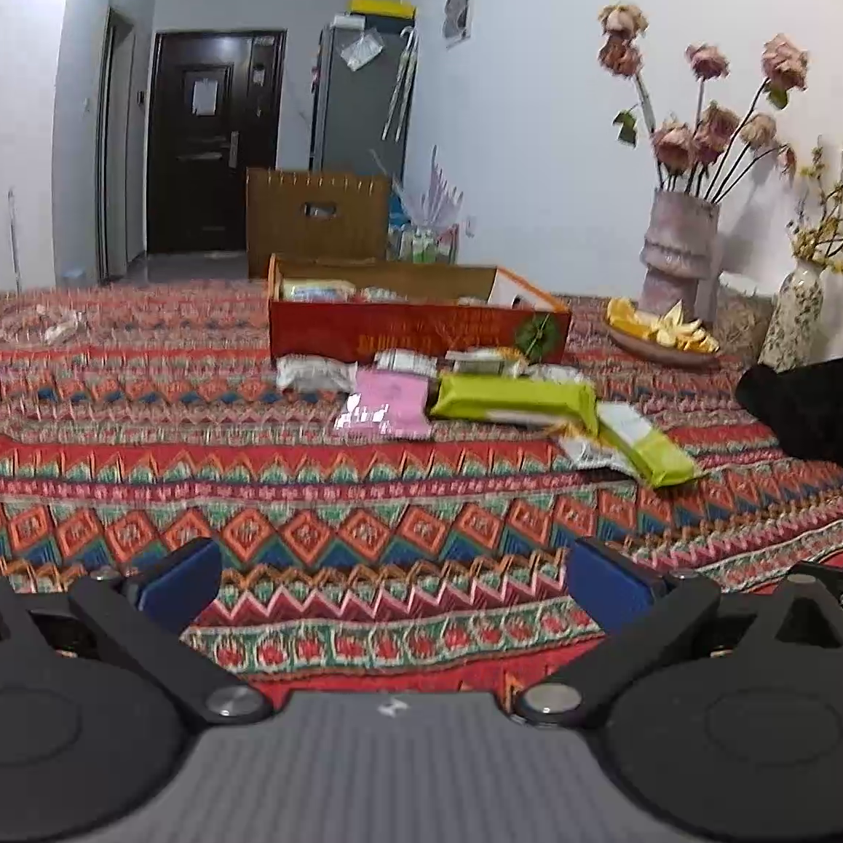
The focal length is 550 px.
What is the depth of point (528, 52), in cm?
152.3
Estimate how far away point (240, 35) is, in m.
3.813
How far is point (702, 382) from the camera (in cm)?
63.0
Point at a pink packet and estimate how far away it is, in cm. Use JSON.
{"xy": [389, 408], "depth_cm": 44.0}
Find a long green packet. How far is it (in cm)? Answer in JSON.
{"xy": [509, 400], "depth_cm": 45.2}
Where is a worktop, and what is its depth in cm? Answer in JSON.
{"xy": [327, 475], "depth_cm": 37.5}
